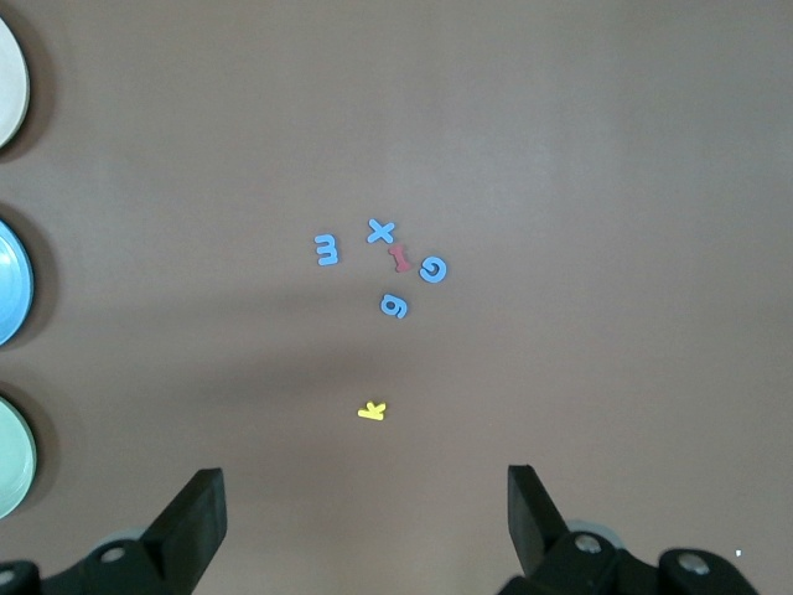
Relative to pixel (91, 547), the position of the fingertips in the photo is higher.
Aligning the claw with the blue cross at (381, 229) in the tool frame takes 0.7 centimeters left and 9.5 centimeters up.
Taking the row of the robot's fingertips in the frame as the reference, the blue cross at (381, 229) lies above it.
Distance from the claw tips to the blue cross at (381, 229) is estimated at 44.3 centimeters.
